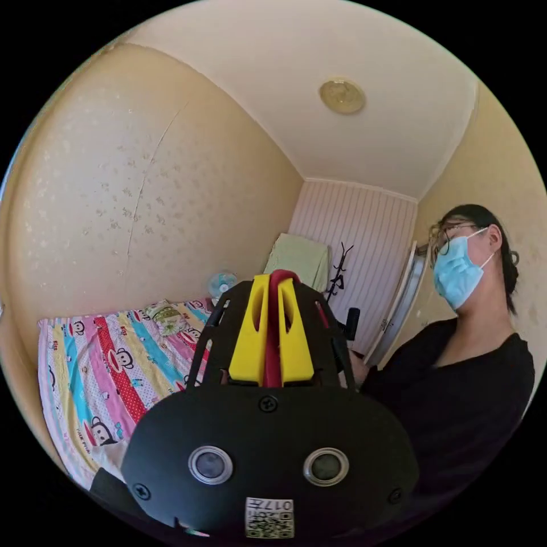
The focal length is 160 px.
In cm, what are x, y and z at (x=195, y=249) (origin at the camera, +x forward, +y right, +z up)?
(145.0, -77.9, 29.4)

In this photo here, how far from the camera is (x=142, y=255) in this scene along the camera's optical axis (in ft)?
3.352

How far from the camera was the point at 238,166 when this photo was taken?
4.605 feet

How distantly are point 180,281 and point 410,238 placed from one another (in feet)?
9.938

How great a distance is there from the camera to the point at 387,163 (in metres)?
1.324

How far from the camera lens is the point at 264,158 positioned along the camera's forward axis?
1607 millimetres

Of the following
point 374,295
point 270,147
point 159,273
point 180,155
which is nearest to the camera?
point 180,155

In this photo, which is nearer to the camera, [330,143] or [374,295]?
[330,143]

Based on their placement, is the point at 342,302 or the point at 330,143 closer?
the point at 330,143

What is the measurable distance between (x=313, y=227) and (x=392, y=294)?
5.363 feet

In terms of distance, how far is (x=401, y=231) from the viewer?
1887 mm

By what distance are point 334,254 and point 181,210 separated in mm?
2131

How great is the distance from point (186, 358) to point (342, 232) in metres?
2.506

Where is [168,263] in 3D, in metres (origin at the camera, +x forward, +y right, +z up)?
(1.262, -0.957, 0.142)

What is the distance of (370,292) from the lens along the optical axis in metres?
2.189

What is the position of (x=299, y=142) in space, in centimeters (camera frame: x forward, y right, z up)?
(158.5, 31.5, 172.6)

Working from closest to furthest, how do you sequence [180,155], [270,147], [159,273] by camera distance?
[180,155]
[159,273]
[270,147]

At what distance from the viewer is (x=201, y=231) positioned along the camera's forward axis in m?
1.421

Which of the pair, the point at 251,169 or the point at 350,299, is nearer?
the point at 251,169

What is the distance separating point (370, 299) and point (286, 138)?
8.291 feet

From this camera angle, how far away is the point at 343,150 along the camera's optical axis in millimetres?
1460

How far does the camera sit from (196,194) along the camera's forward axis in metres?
1.205

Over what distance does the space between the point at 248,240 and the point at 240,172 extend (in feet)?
2.788
